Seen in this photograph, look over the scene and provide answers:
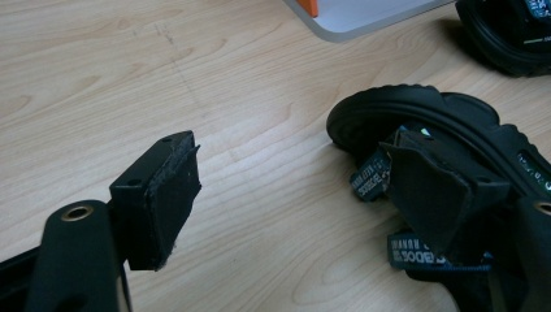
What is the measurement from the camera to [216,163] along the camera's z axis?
208 millimetres

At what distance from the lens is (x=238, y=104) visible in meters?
0.236

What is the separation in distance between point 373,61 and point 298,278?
0.216 metres

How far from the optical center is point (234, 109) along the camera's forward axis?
0.233m

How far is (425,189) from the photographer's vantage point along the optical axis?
85 mm

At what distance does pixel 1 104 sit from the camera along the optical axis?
0.213 meters

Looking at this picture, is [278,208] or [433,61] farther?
[433,61]

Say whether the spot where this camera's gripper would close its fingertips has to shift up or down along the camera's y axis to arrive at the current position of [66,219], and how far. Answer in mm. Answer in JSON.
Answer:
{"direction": "down", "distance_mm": 20}

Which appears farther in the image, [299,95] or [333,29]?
[333,29]

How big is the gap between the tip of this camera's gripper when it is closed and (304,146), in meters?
0.117

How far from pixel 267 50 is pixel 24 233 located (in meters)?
0.232

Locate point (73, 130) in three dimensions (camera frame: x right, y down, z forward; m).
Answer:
(-0.151, -0.019, 0.209)

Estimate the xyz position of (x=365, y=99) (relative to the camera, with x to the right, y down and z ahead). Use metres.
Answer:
(0.052, -0.033, 0.164)

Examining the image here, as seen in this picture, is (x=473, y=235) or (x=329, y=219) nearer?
(x=473, y=235)

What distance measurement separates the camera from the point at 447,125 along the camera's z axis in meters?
0.142

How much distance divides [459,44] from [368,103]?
0.227 metres

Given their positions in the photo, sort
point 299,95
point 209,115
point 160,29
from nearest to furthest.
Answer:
1. point 209,115
2. point 299,95
3. point 160,29

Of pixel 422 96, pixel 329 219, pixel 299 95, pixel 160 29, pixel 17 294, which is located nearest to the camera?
pixel 17 294

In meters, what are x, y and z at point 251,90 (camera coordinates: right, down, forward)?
(-0.021, -0.057, 0.245)

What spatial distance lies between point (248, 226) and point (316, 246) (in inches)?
1.83

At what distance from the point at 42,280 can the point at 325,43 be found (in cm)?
28.7

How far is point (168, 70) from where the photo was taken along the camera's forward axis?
246mm

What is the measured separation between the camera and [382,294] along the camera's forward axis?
175 millimetres

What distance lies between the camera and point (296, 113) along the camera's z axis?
23.7cm

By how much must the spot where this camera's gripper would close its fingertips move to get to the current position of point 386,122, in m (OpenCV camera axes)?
(0.060, -0.015, 0.057)

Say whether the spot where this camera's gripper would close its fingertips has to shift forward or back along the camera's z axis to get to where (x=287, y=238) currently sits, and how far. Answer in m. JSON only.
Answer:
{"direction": "forward", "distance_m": 0.079}

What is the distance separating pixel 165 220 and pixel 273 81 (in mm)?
195
